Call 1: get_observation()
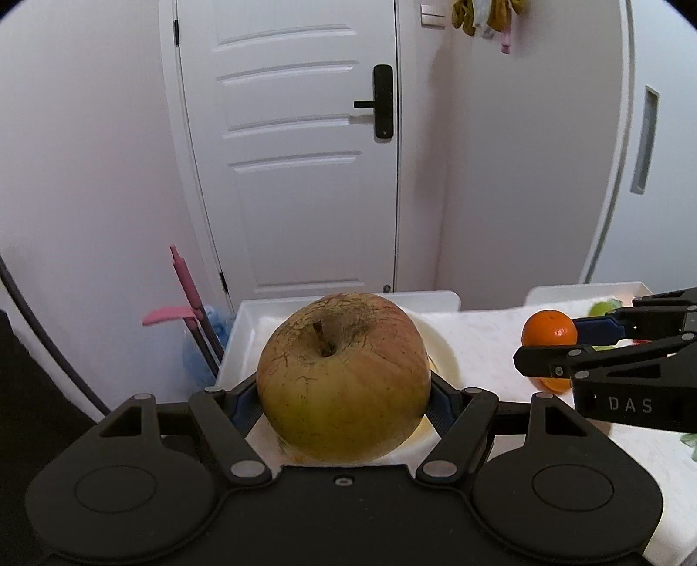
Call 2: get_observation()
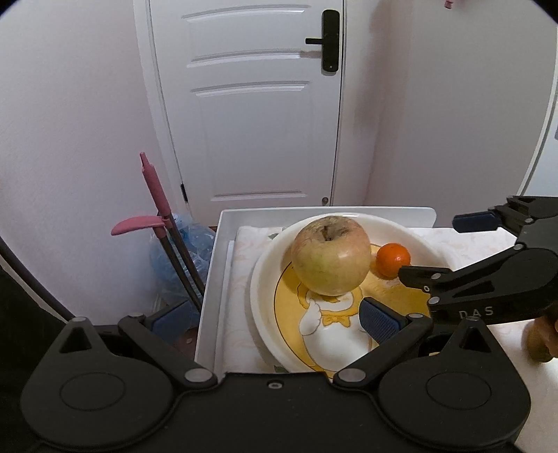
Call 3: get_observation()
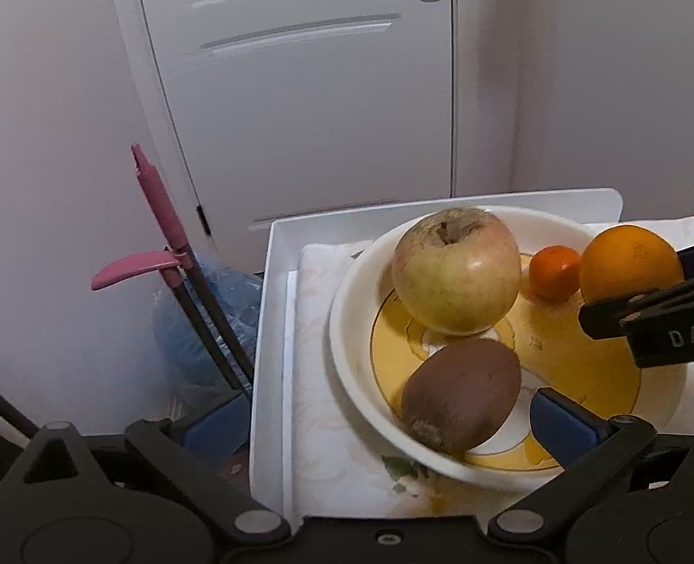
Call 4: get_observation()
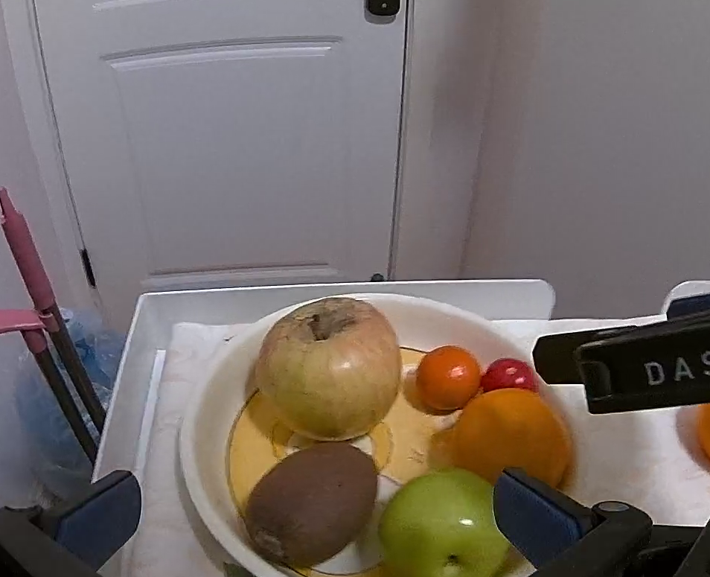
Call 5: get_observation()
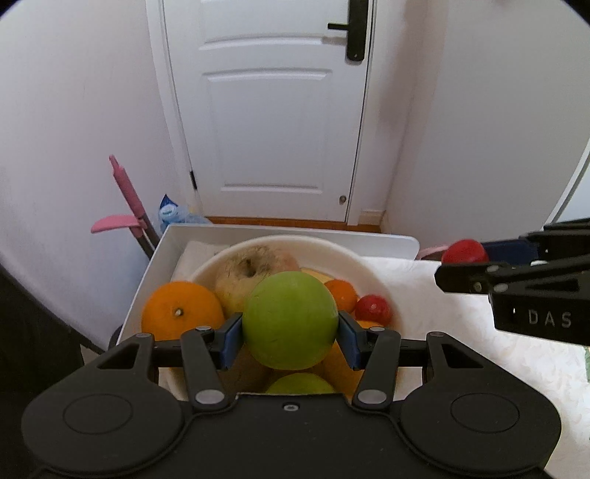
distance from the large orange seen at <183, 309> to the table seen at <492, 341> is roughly 0.293 m
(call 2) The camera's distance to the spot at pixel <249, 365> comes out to 0.192 m.
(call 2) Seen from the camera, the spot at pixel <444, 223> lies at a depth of 0.649 m.
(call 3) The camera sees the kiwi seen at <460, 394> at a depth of 0.183 m.
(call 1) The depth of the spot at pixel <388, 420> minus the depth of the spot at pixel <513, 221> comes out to -0.600 m.
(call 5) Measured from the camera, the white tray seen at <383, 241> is 0.273 m away.
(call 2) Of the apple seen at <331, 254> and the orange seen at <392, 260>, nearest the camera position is the apple.
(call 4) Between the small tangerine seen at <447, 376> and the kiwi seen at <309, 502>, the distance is 0.111 m.
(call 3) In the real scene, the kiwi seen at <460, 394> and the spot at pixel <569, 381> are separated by 0.082 m, point to point.
